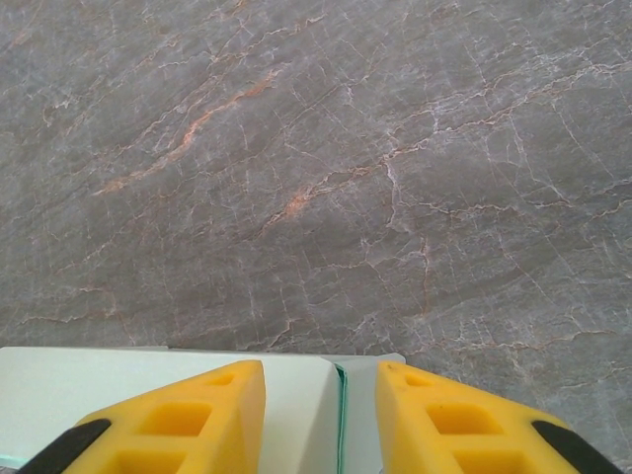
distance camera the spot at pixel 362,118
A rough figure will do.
243 millimetres.
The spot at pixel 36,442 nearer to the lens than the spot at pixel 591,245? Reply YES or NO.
YES.
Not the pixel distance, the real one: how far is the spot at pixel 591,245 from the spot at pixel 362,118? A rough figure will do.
142 millimetres.
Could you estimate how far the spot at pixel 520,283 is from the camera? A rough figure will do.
188 millimetres.
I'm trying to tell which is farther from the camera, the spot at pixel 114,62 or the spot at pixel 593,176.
The spot at pixel 114,62.
